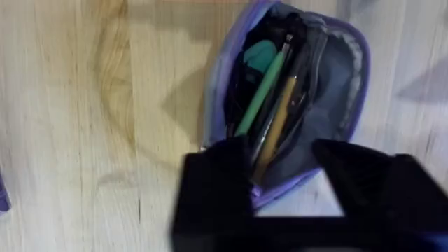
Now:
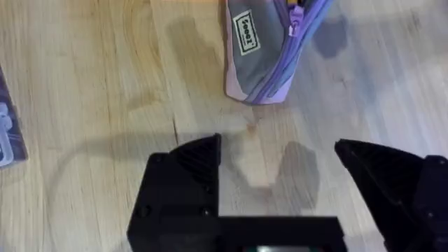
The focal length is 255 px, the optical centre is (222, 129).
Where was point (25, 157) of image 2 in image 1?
[9, 207]
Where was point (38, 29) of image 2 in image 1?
[16, 90]
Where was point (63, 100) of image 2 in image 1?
[40, 165]
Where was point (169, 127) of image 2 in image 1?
[134, 205]
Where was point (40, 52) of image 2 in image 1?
[18, 115]
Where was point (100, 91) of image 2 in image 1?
[74, 162]
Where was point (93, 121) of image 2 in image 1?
[66, 188]
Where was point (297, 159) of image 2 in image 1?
out of view
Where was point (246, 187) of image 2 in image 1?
out of view
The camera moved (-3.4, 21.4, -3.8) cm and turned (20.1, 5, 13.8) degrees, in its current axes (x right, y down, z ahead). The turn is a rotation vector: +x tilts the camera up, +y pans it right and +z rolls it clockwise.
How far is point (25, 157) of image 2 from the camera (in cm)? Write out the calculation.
Same point in image 1: (9, 207)
Lens distortion: small
Without the rotation = (9, 207) rotated by (-20.1, -5, -13.8) degrees = (-49, 413)
Parallax in y = 413 - 157 = 256 px
Pixels from centre = 413 - 129 = 284 px
Depth = (focal length · move down - pixels from centre · move ahead) / parallax = (255 · 21.4 - 284 · (-3.8)) / 256 = (5457 - (-1079.2)) / 256 = 6536.2 / 256 = 25.5 cm
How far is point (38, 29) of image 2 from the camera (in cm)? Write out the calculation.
Same point in image 1: (16, 90)
Lens distortion: small
Without the rotation = (16, 90) rotated by (-20.1, -5, -13.8) degrees = (-27, 241)
Parallax in y = 241 - 29 = 212 px
Pixels from centre = 241 - 129 = 112 px
Depth = (focal length · move down - pixels from centre · move ahead) / parallax = (255 · 21.4 - 112 · (-3.8)) / 212 = (5457 - (-425.6)) / 212 = 5882.6 / 212 = 27.7 cm
